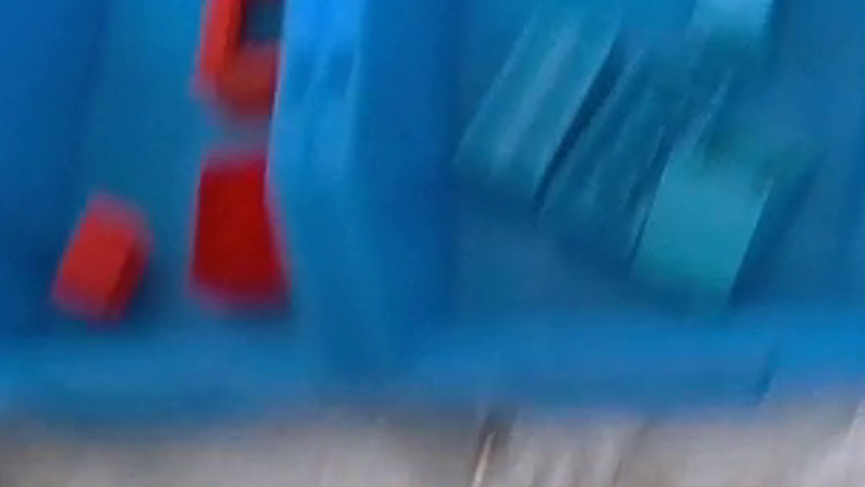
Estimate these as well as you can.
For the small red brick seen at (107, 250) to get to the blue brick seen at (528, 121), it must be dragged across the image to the right.
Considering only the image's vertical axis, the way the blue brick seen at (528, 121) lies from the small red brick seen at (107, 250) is up.
